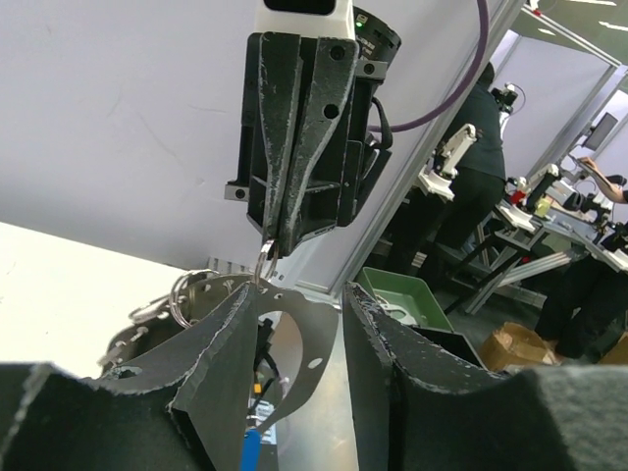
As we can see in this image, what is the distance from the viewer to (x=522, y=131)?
2.664 m

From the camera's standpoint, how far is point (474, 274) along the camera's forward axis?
2.050 meters

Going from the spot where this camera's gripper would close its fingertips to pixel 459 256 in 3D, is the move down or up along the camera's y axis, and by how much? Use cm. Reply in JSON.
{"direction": "down", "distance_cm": 8.2}

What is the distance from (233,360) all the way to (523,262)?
3003mm

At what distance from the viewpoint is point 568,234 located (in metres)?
2.621

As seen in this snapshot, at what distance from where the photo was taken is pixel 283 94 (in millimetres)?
219

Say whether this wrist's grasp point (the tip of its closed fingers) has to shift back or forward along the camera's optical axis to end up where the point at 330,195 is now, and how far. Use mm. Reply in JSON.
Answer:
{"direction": "forward", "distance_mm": 96}

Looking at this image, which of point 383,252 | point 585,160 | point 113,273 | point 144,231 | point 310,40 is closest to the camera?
point 310,40

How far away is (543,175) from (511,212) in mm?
238

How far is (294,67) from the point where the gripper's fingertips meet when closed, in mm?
130

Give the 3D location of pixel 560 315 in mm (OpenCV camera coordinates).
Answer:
(1649, 535, 2853)

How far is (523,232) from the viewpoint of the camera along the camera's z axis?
2.163 metres

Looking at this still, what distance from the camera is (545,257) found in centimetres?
274.0

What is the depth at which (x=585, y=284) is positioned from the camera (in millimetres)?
2758

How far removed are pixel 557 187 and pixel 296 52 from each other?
2906 mm

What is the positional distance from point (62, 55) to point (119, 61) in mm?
84

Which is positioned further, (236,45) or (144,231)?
(144,231)

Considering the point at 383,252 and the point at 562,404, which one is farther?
the point at 383,252

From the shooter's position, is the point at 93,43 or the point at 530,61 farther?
the point at 530,61

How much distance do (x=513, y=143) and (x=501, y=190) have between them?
2.515 ft

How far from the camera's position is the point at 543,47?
2.575m

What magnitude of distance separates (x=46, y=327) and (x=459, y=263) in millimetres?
1757

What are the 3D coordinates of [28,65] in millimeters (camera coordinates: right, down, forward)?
(-448, -267, 656)

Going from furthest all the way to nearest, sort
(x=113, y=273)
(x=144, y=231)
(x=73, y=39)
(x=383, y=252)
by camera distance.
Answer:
(x=383, y=252) > (x=144, y=231) > (x=113, y=273) > (x=73, y=39)

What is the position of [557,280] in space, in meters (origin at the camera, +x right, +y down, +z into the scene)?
(1.668, 0.306, 2.926)

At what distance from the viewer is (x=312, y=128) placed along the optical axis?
21.1 centimetres

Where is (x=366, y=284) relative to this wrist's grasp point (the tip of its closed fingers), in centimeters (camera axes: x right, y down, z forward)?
(12.5, 9.2, 83.7)
